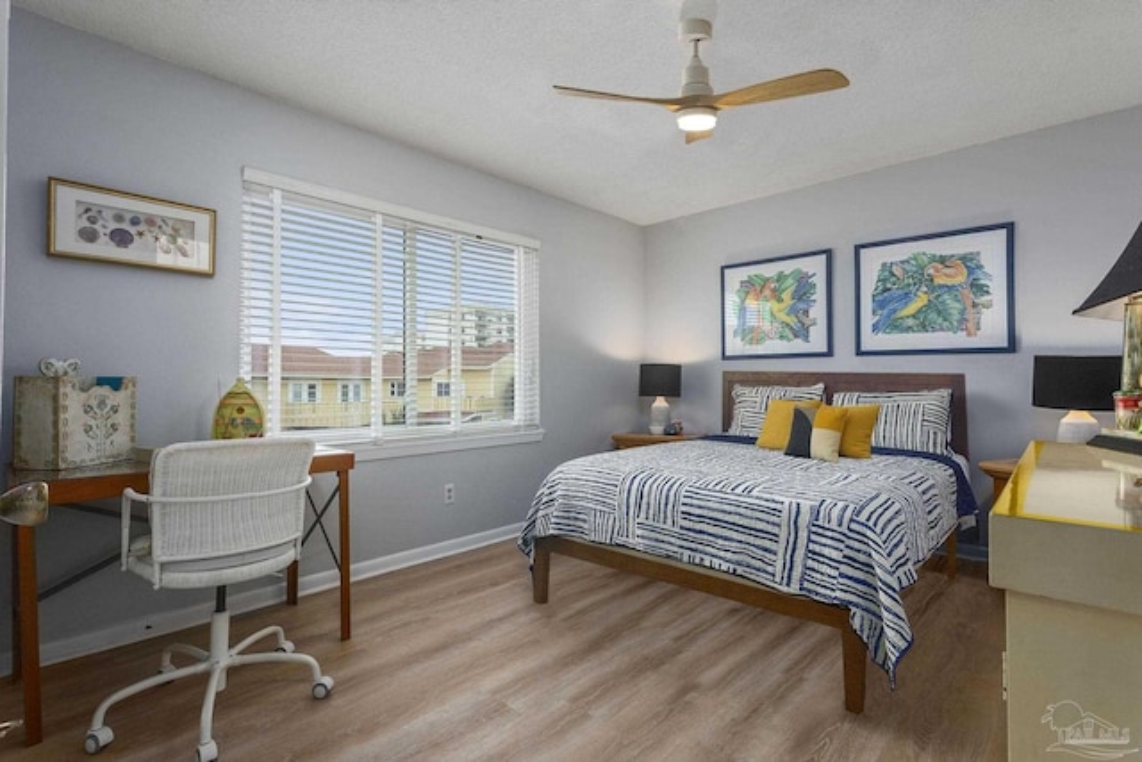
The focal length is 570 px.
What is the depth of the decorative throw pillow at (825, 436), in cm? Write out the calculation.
Endpoints: (831, 405), (822, 460)
Physical size ≈ 30.8 cm
Apparent size = √((831 - 822)² + (460 - 405)²) = 56 px
Distance from the camera = focal length × physical size / apparent size = 570 × 30.8 / 56 = 313.5 cm
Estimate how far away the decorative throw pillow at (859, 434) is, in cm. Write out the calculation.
Endpoints: (862, 404), (857, 458)
Physical size ≈ 31.2 cm
Apparent size = √((862 - 857)² + (458 - 404)²) = 54 px
Distance from the camera = focal length × physical size / apparent size = 570 × 31.2 / 54 = 329.3 cm
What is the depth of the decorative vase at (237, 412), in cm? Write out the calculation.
Endpoints: (238, 377), (238, 438)
Physical size ≈ 26.7 cm
Apparent size = 438 - 377 = 61 px
Distance from the camera = focal length × physical size / apparent size = 570 × 26.7 / 61 = 249.5 cm
